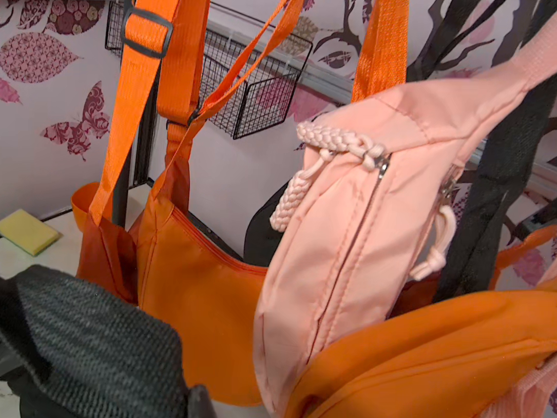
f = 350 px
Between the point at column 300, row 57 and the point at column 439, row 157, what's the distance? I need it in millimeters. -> 465mm
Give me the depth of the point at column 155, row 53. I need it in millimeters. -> 286mm
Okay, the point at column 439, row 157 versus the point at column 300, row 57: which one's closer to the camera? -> The point at column 439, row 157
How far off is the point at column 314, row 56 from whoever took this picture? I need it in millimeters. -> 647mm
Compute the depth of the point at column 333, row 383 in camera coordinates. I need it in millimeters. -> 266mm
